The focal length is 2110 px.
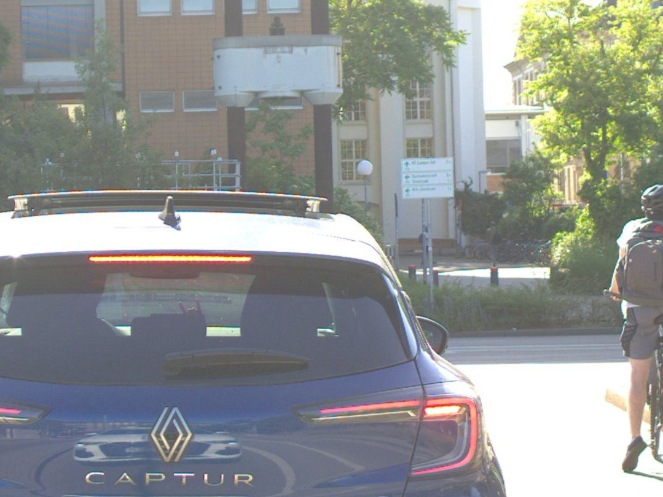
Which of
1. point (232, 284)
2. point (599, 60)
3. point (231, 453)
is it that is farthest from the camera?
point (599, 60)

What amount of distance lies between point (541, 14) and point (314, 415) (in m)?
75.4

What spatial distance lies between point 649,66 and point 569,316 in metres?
37.7

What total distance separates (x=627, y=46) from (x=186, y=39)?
1652 centimetres

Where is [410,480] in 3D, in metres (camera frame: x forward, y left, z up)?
(4.96, -0.19, -0.54)

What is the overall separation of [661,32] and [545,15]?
4359 mm

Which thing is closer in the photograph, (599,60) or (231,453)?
(231,453)

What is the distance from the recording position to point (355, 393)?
4.97 metres

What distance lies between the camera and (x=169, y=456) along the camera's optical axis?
15.7ft

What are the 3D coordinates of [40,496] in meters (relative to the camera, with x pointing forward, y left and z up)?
(4.85, 0.67, -0.57)

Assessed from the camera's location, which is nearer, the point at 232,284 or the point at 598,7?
the point at 232,284

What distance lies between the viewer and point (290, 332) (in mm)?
5113

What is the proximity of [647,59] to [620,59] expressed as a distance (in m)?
1.00

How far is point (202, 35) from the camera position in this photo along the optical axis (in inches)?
3124

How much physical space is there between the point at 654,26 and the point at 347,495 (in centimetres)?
7639

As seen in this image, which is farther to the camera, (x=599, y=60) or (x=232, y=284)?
(x=599, y=60)

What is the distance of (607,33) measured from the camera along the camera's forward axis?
78.4 metres

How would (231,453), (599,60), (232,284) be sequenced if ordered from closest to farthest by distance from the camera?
(231,453)
(232,284)
(599,60)

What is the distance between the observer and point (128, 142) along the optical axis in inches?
1612

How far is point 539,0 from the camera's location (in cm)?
7881

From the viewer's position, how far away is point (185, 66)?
7935 centimetres

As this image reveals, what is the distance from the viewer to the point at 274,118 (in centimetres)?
6726

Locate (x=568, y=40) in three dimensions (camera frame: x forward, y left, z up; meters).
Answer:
(79.35, -8.87, 7.75)
